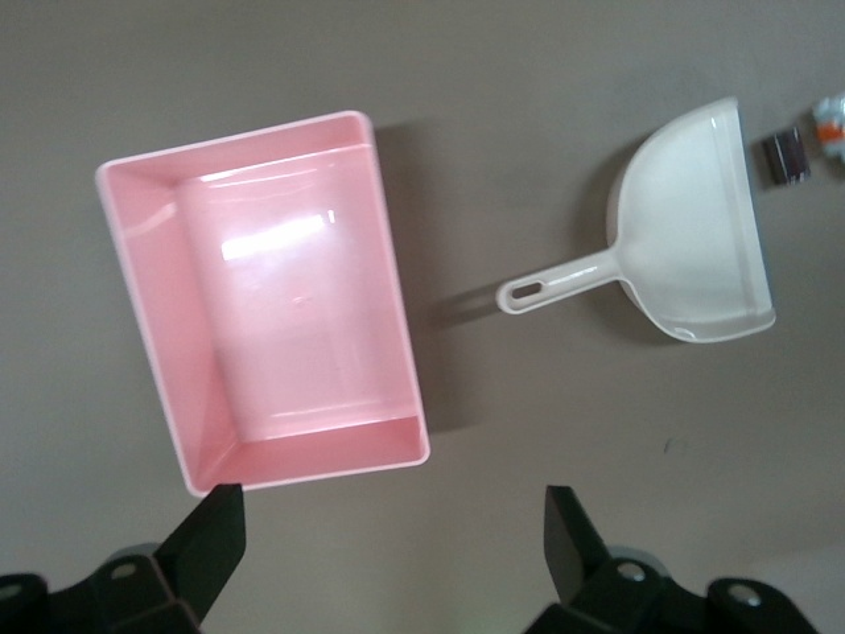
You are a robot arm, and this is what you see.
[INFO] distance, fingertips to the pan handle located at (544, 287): 14.0 in.
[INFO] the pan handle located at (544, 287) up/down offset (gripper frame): Up 2.6 in.
